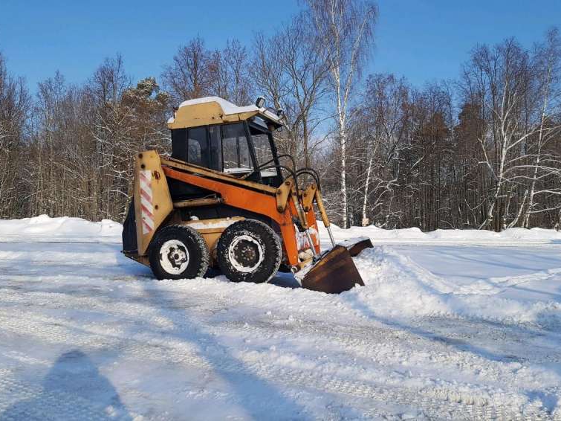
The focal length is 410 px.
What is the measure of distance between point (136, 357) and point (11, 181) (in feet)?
104

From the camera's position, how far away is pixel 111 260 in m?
8.60

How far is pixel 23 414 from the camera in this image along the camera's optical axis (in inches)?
90.6

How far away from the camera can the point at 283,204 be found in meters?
5.70

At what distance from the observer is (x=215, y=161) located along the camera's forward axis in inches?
257

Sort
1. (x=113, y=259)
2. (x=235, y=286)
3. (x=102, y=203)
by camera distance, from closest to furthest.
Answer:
1. (x=235, y=286)
2. (x=113, y=259)
3. (x=102, y=203)

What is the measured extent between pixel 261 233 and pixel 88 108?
3039cm

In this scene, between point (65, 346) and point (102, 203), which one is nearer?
point (65, 346)

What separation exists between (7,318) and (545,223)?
31.4m

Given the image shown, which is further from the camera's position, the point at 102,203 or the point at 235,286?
the point at 102,203

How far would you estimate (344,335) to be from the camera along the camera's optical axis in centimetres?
373

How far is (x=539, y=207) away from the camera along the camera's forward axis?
26580 millimetres

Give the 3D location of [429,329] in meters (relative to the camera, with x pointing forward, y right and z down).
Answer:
(3.99, 1.47, 1.16)

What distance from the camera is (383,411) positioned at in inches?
93.2

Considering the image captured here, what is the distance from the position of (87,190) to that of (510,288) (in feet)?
95.0

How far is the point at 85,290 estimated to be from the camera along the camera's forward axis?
5.63 meters

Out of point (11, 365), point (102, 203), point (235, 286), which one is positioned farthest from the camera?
point (102, 203)

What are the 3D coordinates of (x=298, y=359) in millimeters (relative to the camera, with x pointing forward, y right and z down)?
(3119, 137, 1144)

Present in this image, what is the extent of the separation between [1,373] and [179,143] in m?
4.45

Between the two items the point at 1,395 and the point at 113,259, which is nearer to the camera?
the point at 1,395

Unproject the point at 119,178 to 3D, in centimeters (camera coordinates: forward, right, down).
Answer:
(2847, -1131, -227)

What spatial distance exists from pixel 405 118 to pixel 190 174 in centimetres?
2796

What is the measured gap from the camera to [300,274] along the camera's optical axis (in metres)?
5.32
